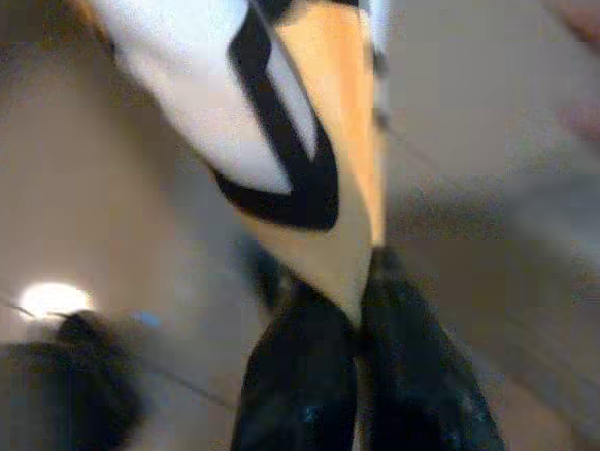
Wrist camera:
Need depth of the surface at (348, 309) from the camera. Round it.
3 inches.
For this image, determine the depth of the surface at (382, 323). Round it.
3 inches.
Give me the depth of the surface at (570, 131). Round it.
37 inches.
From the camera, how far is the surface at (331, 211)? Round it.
3 inches.
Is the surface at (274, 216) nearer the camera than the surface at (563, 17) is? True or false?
True.
